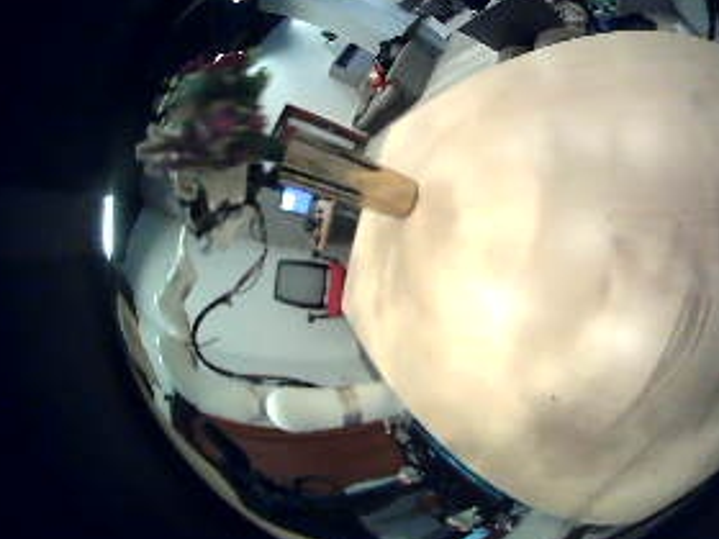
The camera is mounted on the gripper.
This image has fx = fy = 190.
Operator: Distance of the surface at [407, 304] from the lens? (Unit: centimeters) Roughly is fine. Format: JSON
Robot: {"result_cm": 39}
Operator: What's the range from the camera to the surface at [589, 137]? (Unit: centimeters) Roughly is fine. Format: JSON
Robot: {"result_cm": 7}
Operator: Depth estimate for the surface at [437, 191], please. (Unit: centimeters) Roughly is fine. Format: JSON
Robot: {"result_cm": 33}
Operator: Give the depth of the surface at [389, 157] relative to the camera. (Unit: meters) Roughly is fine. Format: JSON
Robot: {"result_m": 0.60}
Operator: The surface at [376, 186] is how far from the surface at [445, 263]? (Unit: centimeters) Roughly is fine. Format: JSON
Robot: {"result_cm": 21}
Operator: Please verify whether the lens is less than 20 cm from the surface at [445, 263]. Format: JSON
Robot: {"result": false}
